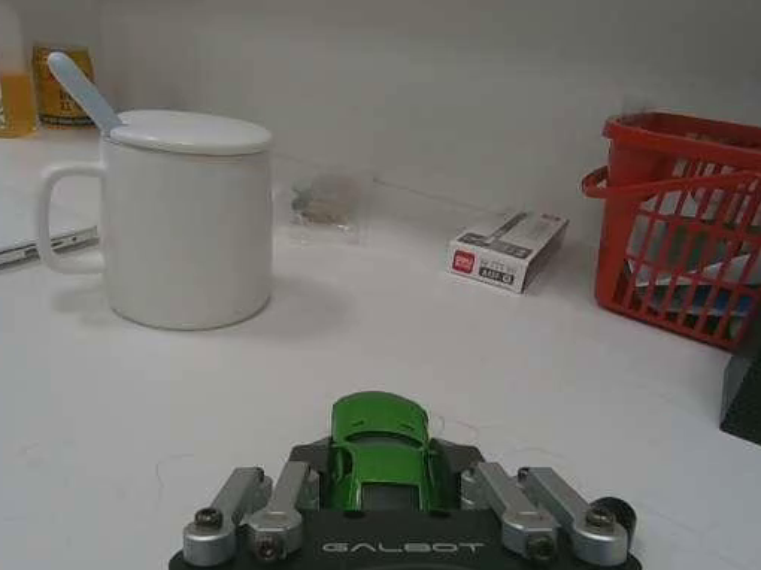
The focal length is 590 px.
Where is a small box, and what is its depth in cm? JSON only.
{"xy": [508, 249], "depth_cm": 40.8}
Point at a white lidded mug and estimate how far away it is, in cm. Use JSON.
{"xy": [188, 215], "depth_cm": 27.5}
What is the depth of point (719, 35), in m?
0.434
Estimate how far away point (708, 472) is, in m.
0.247
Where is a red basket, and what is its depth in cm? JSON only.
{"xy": [713, 226], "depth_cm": 32.3}
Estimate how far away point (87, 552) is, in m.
0.176
